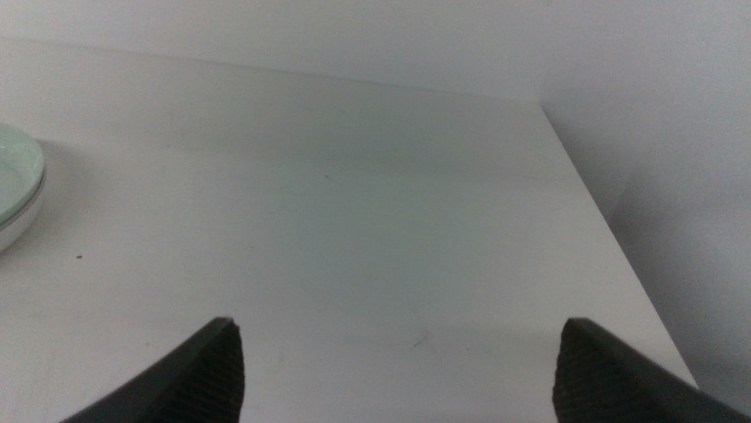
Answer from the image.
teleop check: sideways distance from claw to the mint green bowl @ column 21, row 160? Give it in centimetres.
From here, 26.8 centimeters left.

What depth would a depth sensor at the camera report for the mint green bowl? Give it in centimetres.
About 39.2 centimeters from the camera.

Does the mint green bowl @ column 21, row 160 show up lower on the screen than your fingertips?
No.

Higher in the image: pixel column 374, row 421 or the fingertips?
In the image, the fingertips appear higher than pixel column 374, row 421.

